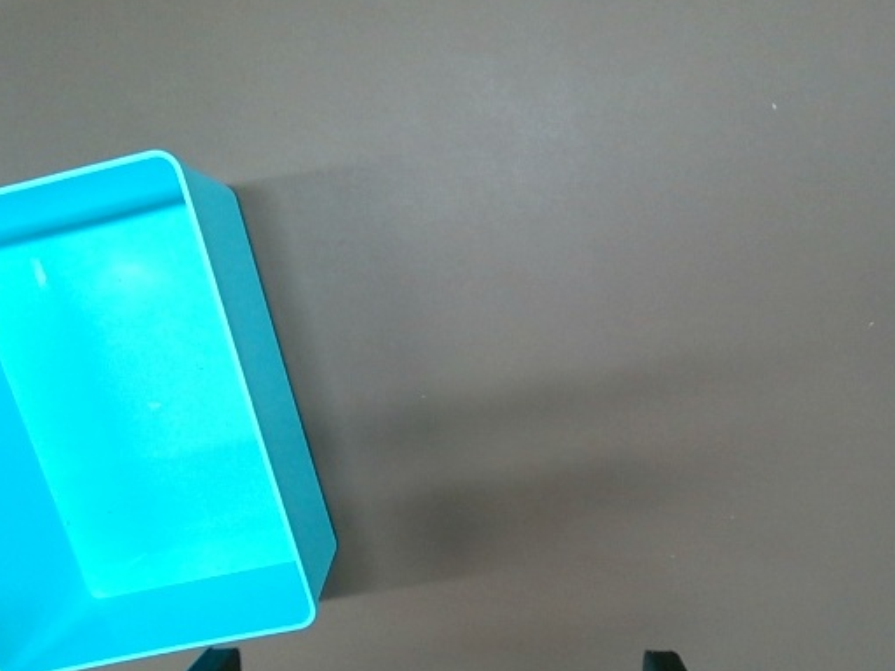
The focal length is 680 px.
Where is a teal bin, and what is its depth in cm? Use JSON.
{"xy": [123, 501], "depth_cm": 55.9}
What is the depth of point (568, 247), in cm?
50.2
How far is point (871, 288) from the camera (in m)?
0.505
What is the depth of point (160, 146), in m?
0.491
